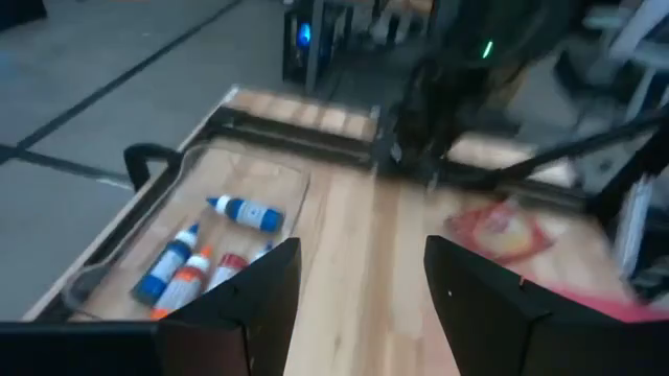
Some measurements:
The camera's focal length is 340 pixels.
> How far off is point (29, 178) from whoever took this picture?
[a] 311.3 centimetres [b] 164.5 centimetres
b
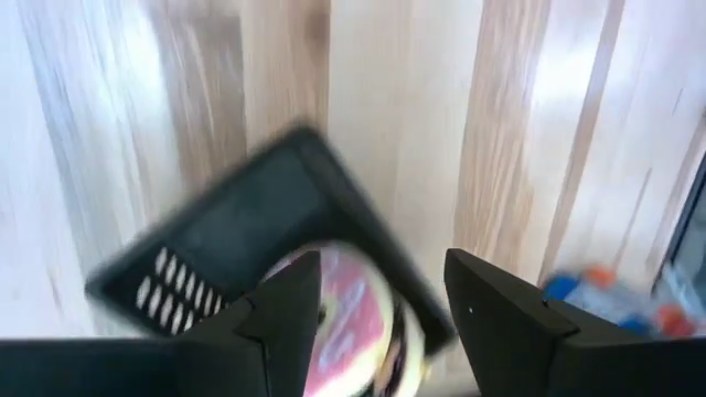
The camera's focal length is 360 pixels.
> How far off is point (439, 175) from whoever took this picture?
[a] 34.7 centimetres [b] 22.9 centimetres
b
